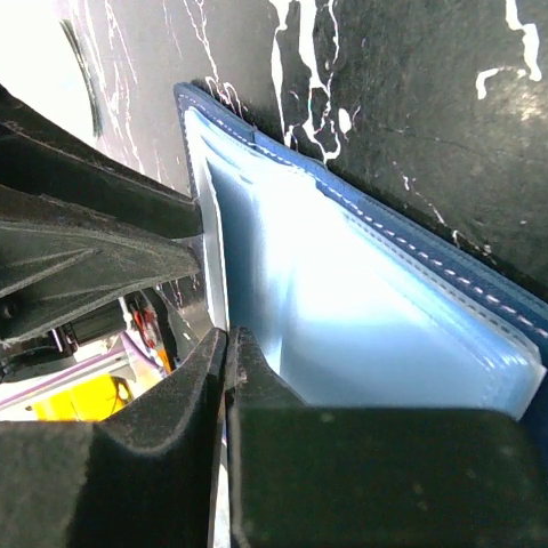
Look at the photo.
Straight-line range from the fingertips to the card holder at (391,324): 5.9 cm.
